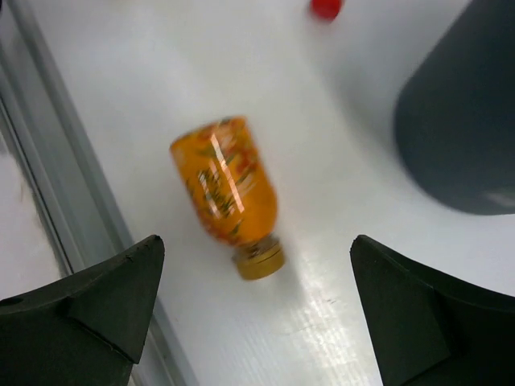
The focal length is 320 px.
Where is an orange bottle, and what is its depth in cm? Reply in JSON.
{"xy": [231, 192], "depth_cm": 21.4}
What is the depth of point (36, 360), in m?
0.064
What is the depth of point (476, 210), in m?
0.262
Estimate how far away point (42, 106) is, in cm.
28.5
